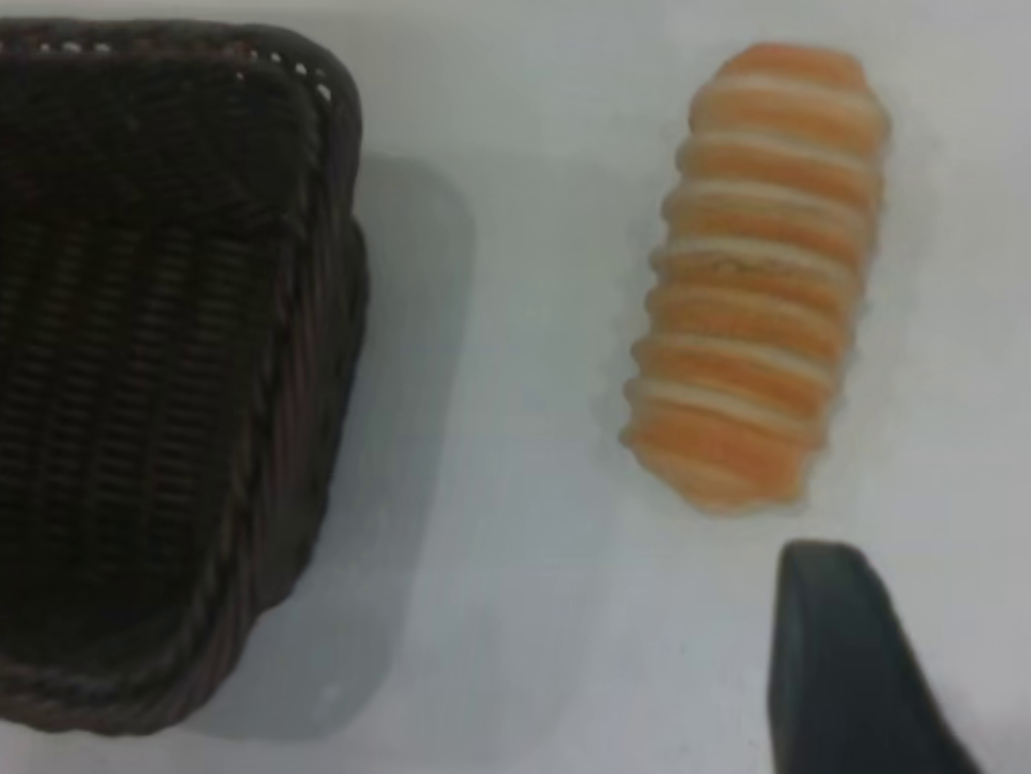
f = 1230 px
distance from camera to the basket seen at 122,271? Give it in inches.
18
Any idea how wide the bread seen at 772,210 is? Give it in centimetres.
6
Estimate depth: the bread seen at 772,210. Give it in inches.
14
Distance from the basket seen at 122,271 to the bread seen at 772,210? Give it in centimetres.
23
